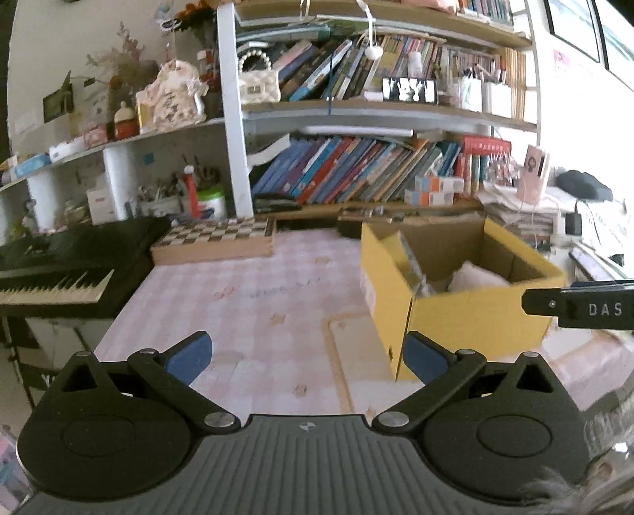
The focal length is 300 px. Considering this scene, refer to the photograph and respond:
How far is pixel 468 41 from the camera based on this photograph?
0.637 meters

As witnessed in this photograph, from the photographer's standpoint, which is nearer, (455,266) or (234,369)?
(234,369)

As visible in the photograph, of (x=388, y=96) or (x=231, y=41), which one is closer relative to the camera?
(x=231, y=41)

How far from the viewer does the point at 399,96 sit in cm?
67.0

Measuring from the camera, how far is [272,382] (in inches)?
13.02

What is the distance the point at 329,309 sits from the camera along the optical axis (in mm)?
456

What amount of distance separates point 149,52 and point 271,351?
96.8cm

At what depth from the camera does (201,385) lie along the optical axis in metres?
0.326

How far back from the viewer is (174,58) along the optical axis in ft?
2.293

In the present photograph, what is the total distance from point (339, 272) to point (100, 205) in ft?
2.632

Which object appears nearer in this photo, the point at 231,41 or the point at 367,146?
the point at 231,41

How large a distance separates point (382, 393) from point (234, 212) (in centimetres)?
70.2

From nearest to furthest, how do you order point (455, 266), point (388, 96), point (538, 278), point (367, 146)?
point (538, 278), point (455, 266), point (388, 96), point (367, 146)

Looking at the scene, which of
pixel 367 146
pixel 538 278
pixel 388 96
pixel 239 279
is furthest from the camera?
pixel 367 146

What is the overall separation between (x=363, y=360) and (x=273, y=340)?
12.5cm

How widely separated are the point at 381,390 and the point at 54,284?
75.6 cm

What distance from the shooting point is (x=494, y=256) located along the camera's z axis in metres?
0.437

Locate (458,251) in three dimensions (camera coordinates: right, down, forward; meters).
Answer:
(0.271, -0.021, 0.478)

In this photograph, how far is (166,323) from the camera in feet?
1.440

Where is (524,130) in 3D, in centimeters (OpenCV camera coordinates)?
(73.2, -44.5, 71.8)

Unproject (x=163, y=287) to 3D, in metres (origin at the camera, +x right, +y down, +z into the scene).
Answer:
(-0.286, 0.047, 0.544)

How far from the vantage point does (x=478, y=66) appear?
2.064ft

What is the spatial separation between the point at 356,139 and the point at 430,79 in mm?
279
